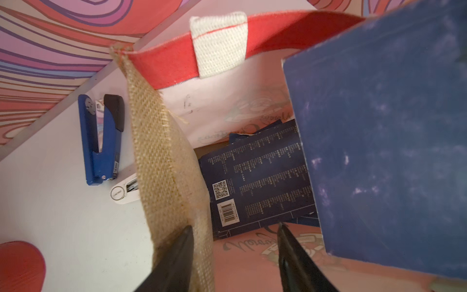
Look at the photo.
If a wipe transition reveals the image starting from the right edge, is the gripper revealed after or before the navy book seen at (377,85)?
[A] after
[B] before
A
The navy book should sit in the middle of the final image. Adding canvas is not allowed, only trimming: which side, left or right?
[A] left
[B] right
A
